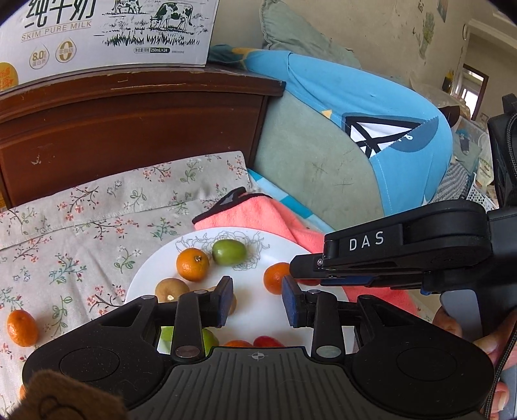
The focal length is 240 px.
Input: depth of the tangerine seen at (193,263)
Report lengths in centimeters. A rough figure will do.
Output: Roughly 21 cm.
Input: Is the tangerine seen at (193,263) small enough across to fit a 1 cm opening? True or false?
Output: false
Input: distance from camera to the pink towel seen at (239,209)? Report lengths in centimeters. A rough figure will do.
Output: 29 cm, roughly.
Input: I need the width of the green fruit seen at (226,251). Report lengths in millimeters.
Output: I'd put it at 33 mm.
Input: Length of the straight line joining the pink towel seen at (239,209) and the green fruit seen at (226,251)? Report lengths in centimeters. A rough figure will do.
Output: That's roughly 7 cm.
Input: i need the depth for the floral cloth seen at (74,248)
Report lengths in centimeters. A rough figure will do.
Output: Somewhere near 21 cm.
